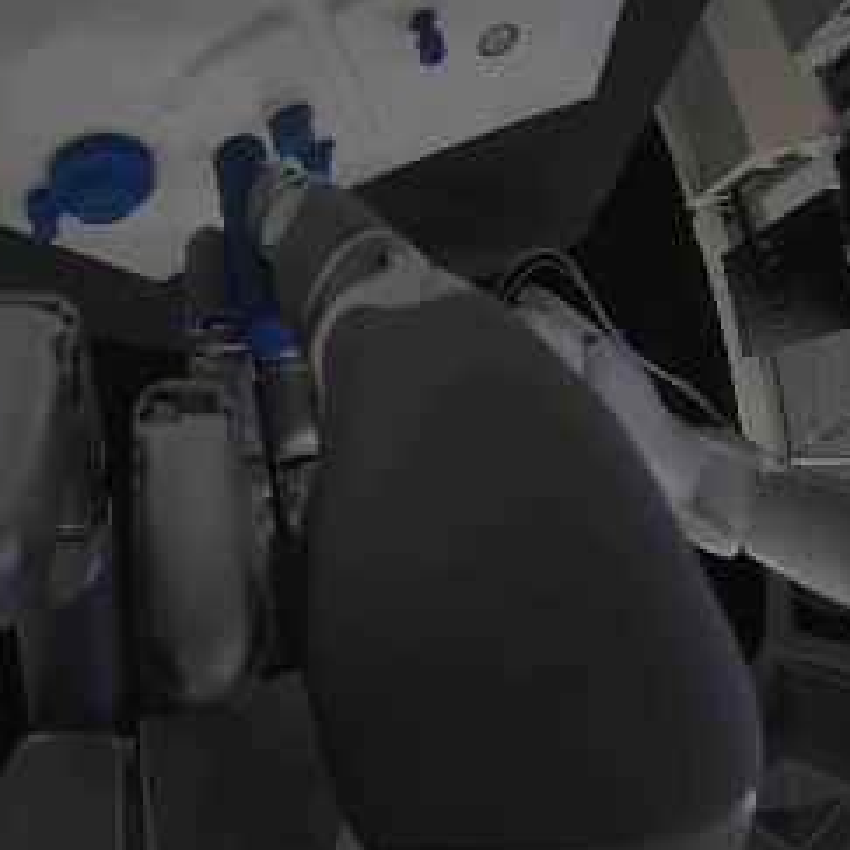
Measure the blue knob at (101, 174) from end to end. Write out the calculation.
Physical size ≈ 4.4 cm
Endpoints: (101, 134), (101, 225)
Size in pixels = 225 − 134 = 91 px
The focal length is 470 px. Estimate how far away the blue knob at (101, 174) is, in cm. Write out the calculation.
Distance = focal length × physical size / size in pixels = 470 × 4.4 / 91 = 22.7 cm
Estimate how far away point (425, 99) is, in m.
0.263
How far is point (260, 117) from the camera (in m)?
0.234
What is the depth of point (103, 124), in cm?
19.9
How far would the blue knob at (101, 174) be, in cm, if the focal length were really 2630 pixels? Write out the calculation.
Distance = focal length × physical size / size in pixels = 2630 × 4.4 / 91 = 127.2 cm
